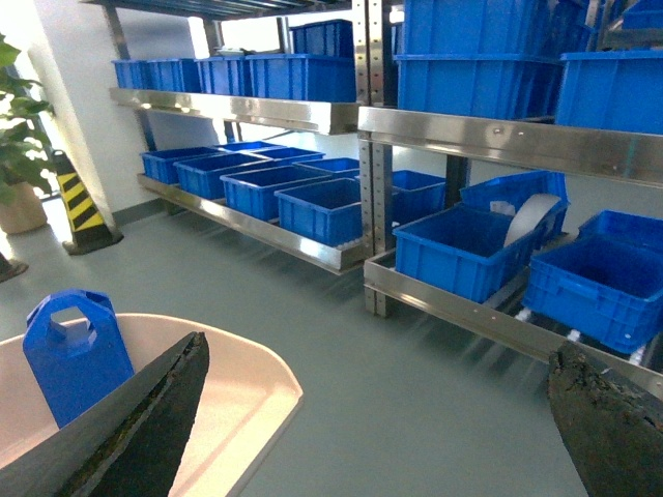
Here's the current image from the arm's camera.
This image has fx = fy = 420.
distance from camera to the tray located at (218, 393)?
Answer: 27.7 centimetres
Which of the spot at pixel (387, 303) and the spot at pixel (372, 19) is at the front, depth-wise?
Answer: The spot at pixel (372, 19)
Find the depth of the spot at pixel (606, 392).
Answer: 8.1 centimetres
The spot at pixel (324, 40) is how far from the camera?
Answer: 195.5 centimetres
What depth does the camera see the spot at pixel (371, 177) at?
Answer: 152.7 centimetres
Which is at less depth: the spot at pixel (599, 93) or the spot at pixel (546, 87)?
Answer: The spot at pixel (599, 93)
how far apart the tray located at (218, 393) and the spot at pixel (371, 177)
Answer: 132.4 centimetres
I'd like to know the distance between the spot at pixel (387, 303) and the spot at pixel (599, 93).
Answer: 114.0 centimetres
